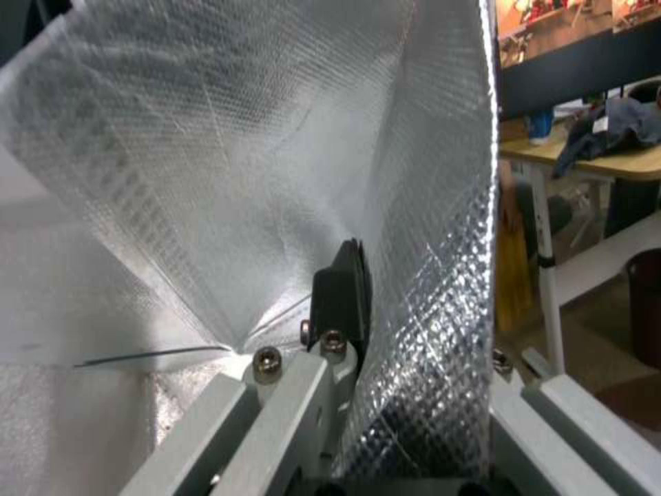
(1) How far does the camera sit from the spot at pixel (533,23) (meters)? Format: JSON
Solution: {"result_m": 0.939}
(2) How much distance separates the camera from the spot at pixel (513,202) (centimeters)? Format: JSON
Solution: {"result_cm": 161.4}
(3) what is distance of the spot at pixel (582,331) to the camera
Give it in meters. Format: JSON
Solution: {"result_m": 1.469}
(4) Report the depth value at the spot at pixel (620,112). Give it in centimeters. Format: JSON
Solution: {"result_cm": 74.7}
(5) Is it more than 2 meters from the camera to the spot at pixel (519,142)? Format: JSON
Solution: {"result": false}
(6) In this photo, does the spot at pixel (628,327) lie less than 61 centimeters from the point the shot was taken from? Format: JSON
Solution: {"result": false}
